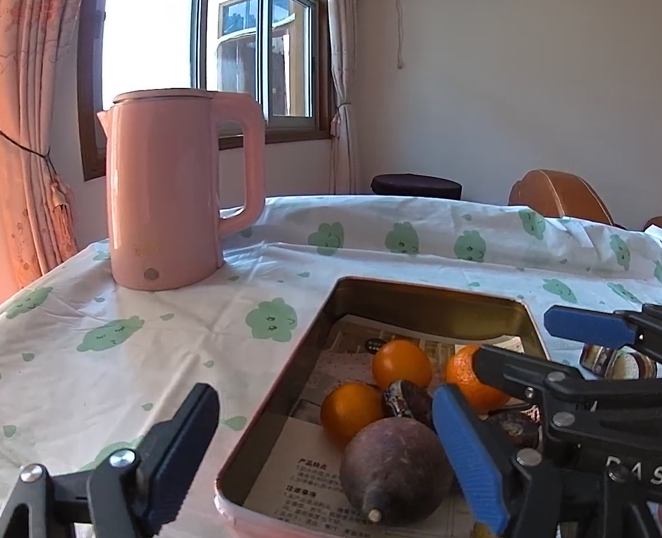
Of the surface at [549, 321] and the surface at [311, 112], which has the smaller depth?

the surface at [549, 321]

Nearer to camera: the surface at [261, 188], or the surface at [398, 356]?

the surface at [398, 356]

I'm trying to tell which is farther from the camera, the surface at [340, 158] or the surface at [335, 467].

the surface at [340, 158]

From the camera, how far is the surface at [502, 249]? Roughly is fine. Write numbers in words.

four hundred twenty-three millimetres

